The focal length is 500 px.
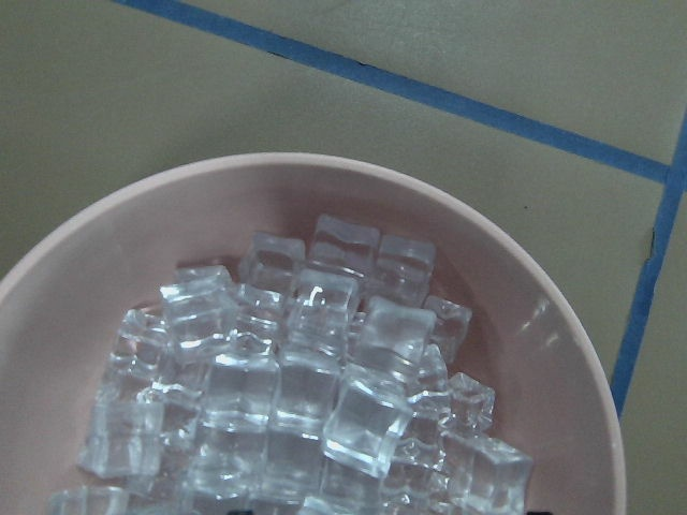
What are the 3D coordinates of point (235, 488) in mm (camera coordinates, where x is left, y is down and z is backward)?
(39, 82, -175)

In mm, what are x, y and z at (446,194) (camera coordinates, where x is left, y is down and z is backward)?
(-30, -18, -147)

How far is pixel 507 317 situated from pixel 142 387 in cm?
13.6

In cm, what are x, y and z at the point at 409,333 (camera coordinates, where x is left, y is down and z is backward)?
(-2.4, 2.8, -18.2)

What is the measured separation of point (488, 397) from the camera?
7.82 inches

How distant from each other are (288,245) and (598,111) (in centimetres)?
17.7

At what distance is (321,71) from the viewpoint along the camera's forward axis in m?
0.24

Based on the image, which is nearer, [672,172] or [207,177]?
[207,177]

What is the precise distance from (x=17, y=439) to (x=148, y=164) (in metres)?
0.13

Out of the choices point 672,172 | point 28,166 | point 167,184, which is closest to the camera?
point 167,184

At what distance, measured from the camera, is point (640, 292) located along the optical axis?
252 mm

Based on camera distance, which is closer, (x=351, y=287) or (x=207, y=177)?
(x=207, y=177)

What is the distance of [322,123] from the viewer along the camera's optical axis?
0.799 feet

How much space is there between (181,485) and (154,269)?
79mm

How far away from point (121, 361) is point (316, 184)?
10.4cm

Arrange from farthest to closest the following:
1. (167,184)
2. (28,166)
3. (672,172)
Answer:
1. (672,172)
2. (28,166)
3. (167,184)

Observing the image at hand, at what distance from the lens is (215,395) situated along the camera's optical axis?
0.589 feet

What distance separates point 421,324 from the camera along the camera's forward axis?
18.1 cm

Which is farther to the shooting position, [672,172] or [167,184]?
[672,172]

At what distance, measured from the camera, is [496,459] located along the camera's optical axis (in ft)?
0.62

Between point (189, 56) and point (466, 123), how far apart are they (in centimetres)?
14.0

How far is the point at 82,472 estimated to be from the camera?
186 mm

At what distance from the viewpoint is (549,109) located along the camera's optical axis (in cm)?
25.1
